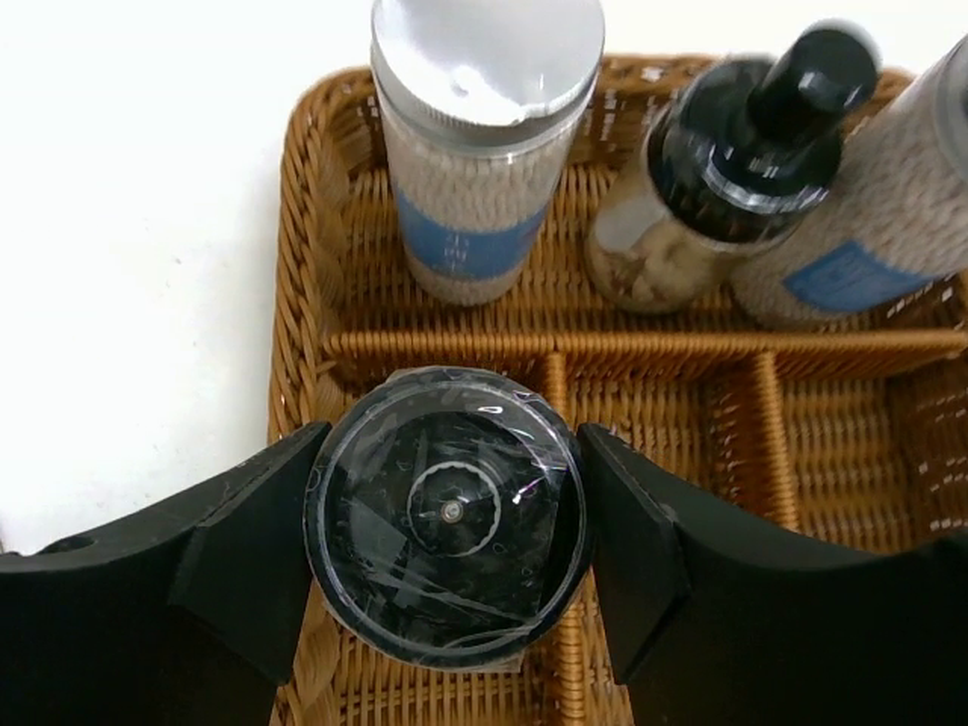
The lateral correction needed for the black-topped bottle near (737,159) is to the right.
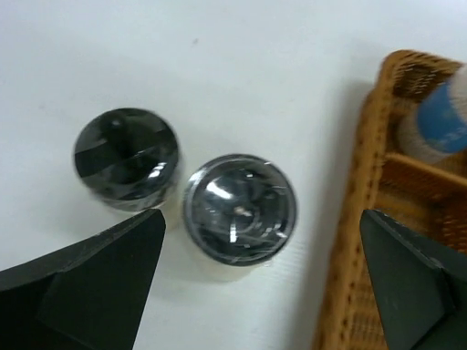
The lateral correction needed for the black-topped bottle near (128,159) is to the left.
